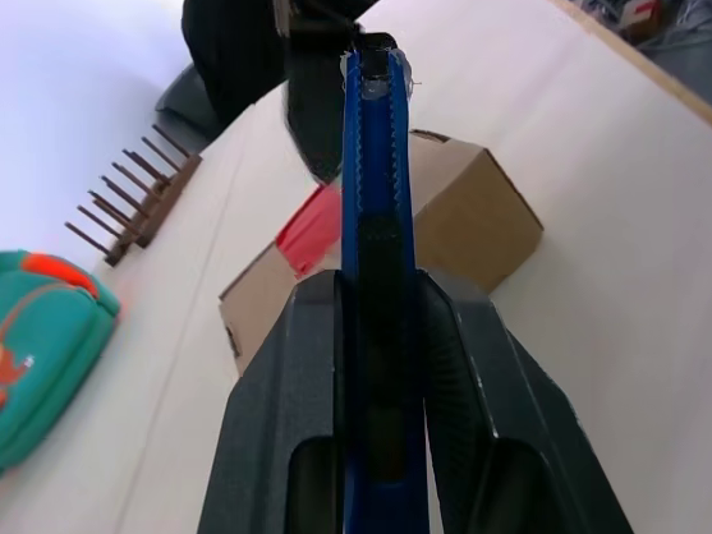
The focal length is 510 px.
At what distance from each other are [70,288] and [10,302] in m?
0.061

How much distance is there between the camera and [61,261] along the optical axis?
591 mm

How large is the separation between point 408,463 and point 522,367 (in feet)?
0.077

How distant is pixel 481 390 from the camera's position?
6.3 cm

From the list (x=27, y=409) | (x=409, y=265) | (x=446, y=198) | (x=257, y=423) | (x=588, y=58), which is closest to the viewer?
(x=257, y=423)

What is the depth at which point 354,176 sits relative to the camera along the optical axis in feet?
0.324

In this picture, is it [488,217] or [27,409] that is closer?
[488,217]

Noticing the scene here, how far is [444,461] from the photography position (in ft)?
0.231

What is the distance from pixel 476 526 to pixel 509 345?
25 millimetres

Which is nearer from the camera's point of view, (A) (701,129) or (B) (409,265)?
(B) (409,265)

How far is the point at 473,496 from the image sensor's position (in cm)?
6.3

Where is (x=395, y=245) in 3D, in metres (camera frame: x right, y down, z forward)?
(0.007, -0.004, 0.091)

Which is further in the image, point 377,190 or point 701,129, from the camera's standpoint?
point 701,129

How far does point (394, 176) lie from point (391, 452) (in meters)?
0.050

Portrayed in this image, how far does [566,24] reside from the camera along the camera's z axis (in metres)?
0.349

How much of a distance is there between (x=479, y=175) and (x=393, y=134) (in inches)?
4.28

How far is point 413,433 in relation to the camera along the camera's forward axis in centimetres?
8.0

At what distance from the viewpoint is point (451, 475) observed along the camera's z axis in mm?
68

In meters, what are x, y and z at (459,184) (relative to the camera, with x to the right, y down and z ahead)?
(0.041, -0.033, 0.199)

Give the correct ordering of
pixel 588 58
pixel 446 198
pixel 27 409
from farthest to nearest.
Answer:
pixel 27 409, pixel 588 58, pixel 446 198

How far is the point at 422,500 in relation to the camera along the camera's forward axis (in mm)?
80

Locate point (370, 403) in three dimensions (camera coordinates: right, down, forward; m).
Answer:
(0.002, 0.021, 0.080)

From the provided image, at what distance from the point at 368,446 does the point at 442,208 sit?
13.4cm
